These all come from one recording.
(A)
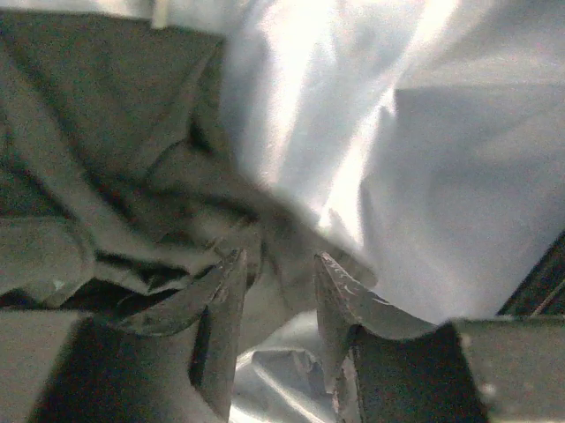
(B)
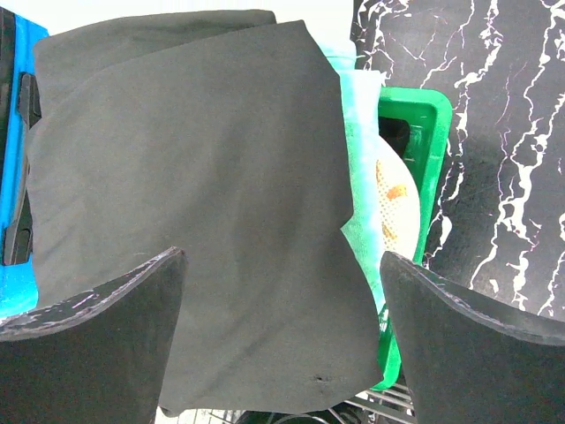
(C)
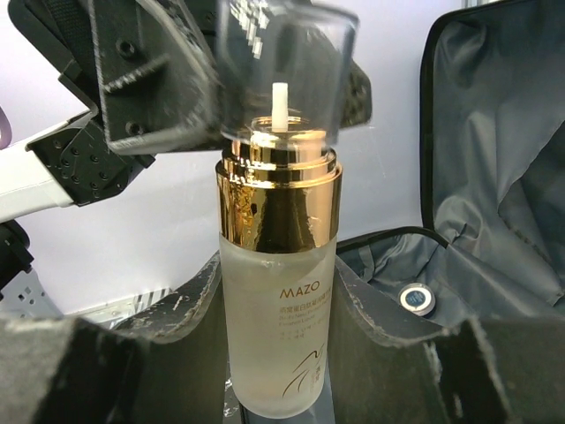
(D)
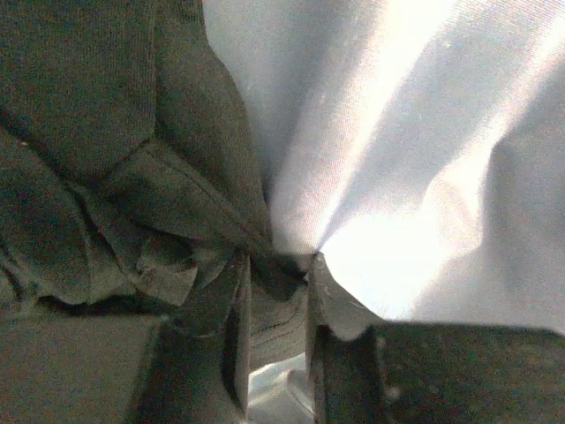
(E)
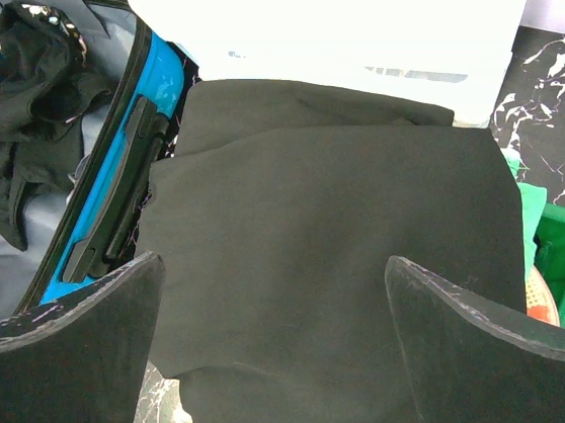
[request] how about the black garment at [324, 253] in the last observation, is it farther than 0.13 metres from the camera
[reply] Yes
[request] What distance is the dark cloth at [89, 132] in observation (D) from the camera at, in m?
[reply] 0.11 metres
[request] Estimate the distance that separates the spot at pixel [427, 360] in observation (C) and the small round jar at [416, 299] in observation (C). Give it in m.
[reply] 0.63 metres
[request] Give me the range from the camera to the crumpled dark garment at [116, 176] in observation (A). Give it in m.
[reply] 0.19 metres
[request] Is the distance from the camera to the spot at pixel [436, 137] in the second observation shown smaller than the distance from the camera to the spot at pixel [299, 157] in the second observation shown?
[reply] No
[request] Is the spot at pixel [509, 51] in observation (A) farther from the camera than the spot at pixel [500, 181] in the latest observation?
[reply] No
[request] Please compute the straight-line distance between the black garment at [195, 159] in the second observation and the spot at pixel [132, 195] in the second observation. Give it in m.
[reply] 0.05 metres
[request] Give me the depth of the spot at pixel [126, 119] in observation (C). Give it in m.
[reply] 0.13 metres
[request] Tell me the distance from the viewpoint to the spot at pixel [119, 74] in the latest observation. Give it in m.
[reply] 0.54 metres
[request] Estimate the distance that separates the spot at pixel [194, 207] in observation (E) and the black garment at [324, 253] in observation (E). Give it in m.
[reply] 0.10 metres
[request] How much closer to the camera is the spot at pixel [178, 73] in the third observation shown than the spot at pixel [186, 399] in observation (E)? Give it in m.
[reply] 0.15 metres
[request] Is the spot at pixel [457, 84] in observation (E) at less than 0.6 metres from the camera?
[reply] Yes
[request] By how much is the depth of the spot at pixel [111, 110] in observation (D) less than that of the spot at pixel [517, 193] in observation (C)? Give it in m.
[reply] 0.41 metres
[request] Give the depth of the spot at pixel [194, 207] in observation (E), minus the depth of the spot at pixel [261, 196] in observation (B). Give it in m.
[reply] 0.09 metres
